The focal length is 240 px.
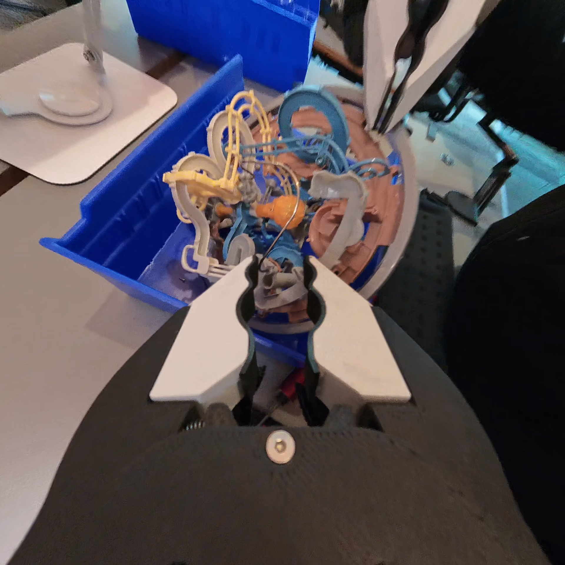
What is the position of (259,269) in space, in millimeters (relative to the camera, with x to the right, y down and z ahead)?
(-15, -8, 152)

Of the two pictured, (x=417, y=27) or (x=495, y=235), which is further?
(x=495, y=235)

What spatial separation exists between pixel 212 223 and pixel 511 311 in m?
0.280

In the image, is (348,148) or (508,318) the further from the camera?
(508,318)

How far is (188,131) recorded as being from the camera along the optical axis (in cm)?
22.4

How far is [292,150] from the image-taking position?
7.00 inches

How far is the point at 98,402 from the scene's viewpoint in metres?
0.061

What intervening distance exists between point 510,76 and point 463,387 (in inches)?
13.23

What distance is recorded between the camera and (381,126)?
152mm

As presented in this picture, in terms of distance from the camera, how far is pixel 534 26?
0.720 ft

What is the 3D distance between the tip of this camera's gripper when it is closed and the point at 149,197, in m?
0.139

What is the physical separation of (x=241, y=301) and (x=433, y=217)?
39.0 centimetres

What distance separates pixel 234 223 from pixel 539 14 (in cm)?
33.3

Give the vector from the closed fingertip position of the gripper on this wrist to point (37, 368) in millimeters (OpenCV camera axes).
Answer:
(-203, 87, 45)

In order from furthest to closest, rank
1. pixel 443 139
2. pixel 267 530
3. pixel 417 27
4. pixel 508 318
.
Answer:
pixel 443 139 → pixel 508 318 → pixel 417 27 → pixel 267 530

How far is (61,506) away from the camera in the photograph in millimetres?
45

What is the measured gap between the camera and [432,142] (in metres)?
0.504

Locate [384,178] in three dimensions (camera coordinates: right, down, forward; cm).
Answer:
(7.1, -7.2, 16.4)

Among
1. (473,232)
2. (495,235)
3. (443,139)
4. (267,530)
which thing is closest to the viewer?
(267,530)

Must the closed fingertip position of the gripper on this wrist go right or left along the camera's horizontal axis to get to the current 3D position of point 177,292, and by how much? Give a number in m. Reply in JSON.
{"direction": "left", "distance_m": 0.109}

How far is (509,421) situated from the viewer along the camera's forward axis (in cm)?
20.3

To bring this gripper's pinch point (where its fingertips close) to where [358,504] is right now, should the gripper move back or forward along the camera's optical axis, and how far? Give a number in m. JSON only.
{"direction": "back", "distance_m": 0.110}

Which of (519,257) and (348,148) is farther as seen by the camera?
(519,257)

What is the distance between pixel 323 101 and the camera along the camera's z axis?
166 mm

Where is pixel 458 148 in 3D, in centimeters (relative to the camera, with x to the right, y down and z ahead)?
(38.8, -29.7, 52.5)

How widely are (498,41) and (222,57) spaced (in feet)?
1.247
